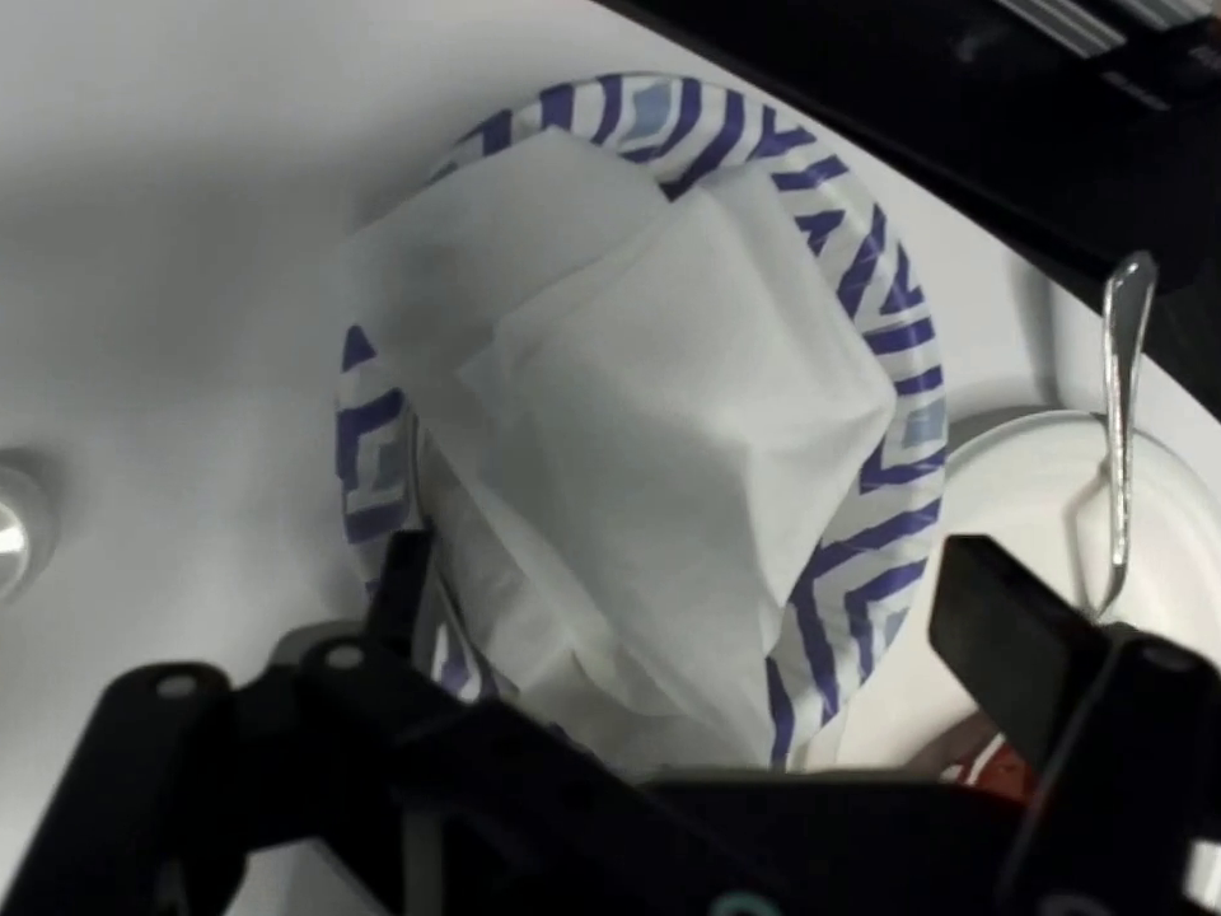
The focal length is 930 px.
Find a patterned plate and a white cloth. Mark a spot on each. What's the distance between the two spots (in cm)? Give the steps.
Patterned plate: at (681, 125), depth ≈ 18.8 cm
White cloth: at (646, 386), depth ≈ 18.5 cm
Offset across the image ≈ 5.3 cm
Depth offset = 18.8 - 18.5 = 0.3 cm
Straight-line distance = √(offset across the image² + depth offset²) = √(5.3² + 0.3²) = 5.3 cm
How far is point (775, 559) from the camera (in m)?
0.202
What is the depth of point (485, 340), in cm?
16.5
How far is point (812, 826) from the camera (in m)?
0.089
